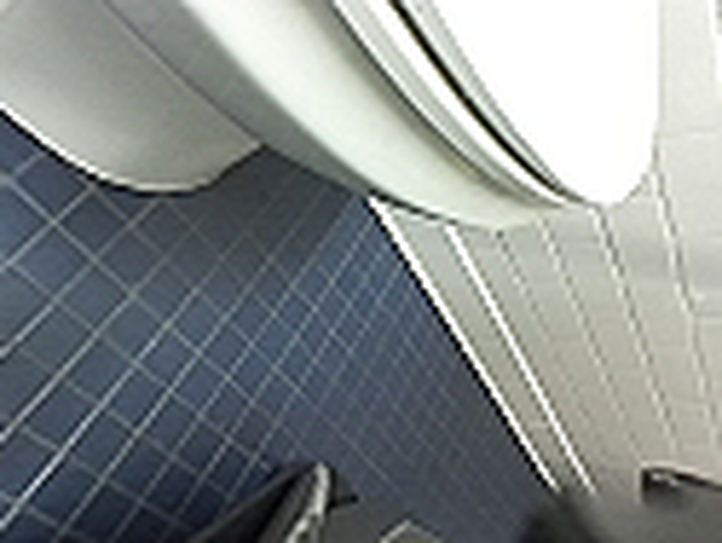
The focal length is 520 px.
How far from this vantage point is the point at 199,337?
1.997 ft

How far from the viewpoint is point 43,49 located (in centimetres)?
42.3

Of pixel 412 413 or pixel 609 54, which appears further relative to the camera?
pixel 412 413

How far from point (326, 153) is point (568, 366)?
826 millimetres

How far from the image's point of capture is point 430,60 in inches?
7.85

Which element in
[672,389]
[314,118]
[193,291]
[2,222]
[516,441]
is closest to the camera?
[314,118]

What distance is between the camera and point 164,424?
572 millimetres

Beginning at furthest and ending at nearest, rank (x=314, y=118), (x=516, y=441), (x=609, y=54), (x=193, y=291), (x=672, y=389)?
1. (x=516, y=441)
2. (x=672, y=389)
3. (x=193, y=291)
4. (x=609, y=54)
5. (x=314, y=118)

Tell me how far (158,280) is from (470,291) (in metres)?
0.535

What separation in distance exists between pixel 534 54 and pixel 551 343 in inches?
29.71

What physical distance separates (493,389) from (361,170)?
954mm

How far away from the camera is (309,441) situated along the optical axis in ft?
2.363

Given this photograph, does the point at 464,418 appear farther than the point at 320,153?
Yes

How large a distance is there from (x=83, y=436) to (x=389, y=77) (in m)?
0.476

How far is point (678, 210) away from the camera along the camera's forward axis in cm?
60.6

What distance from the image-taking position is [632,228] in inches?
25.90

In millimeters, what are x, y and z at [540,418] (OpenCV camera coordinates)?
(398, 328, 1123)

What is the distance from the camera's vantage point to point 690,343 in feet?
2.470

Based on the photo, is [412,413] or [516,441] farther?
[516,441]

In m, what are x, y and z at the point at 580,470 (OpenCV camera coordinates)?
(0.532, 0.484, 1.213)

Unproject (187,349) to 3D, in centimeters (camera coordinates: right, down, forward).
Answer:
(-19.6, 8.9, 59.8)

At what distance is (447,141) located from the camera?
0.250 metres

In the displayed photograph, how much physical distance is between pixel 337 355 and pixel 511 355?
15.71 inches
